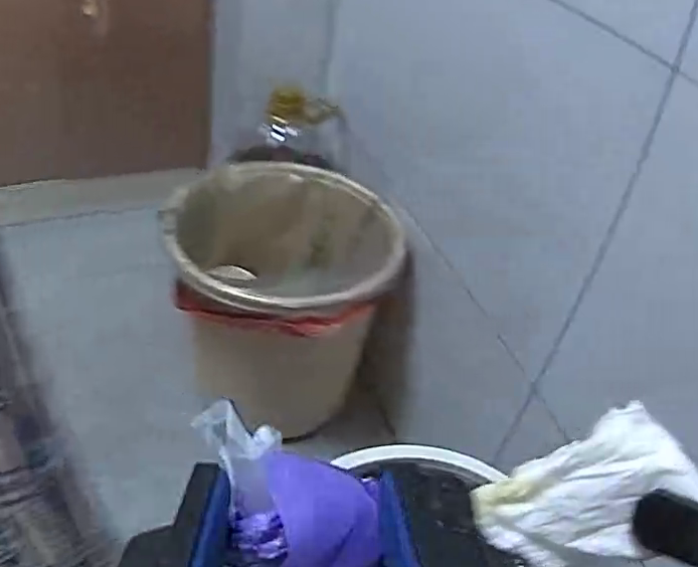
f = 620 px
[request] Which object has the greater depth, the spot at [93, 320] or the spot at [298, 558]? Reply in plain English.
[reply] It's the spot at [93, 320].
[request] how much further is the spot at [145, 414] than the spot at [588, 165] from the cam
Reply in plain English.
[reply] It's 36.3 cm deeper.
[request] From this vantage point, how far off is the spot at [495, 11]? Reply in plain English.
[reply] Somewhere near 50.0 cm.
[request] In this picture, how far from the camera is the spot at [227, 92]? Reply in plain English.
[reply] It's 94.8 cm away.
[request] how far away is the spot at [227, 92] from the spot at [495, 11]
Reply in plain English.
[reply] Roughly 55.7 cm.
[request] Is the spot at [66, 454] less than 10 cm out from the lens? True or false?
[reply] false
